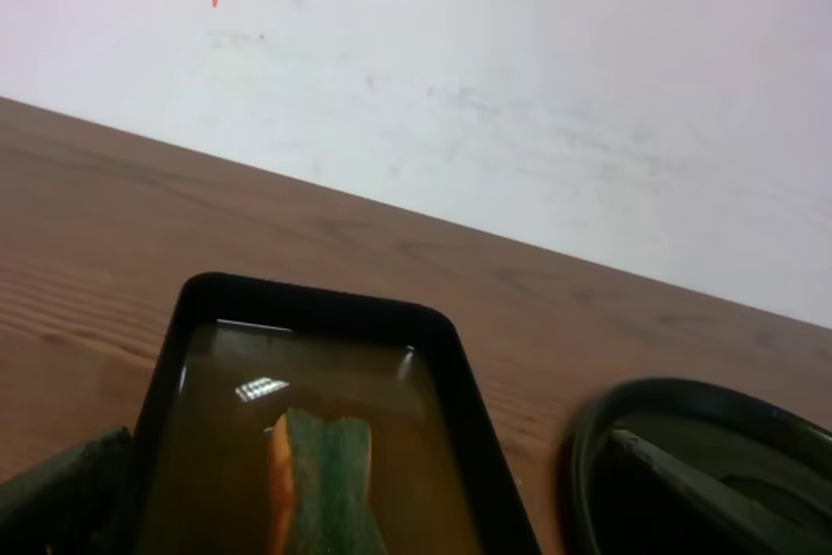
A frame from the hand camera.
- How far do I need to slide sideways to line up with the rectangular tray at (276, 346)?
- left by 2.5 inches
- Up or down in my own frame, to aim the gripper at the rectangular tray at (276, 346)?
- down
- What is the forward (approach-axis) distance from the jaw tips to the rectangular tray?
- 8.7 inches
